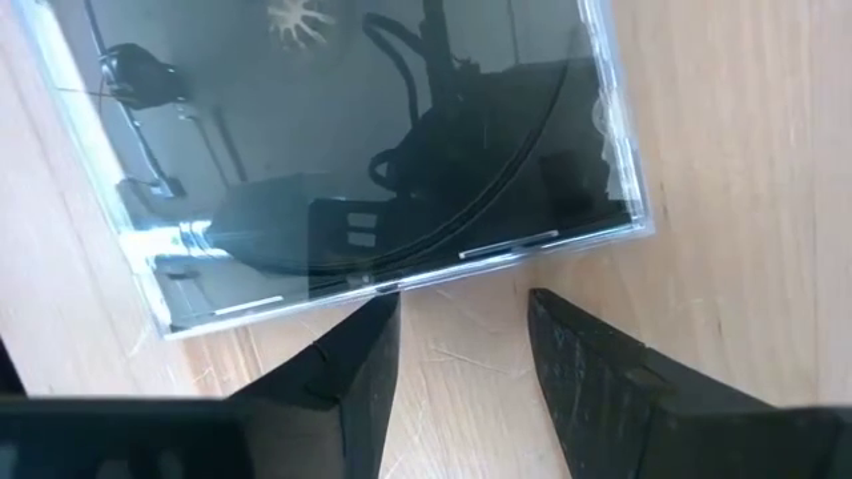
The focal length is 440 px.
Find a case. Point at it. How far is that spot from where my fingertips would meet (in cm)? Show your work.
Where the fingertips would meet: at (469, 314), depth ≈ 10.9 cm
Case: at (348, 148), depth ≈ 10.4 cm
Forward = object depth − fingertip depth = 10.4 − 10.9 = -0.5 cm
Right of the fingertips ≈ -3.0 cm
Down from the fingertips ≈ -4.1 cm
Distance = √(forward² + right² + down²) = √((-0.5)² + (-3.0)² + (-4.1)²) = 5.1 cm
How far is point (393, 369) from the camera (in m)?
0.09
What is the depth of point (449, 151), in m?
0.10
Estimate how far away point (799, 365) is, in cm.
10.0
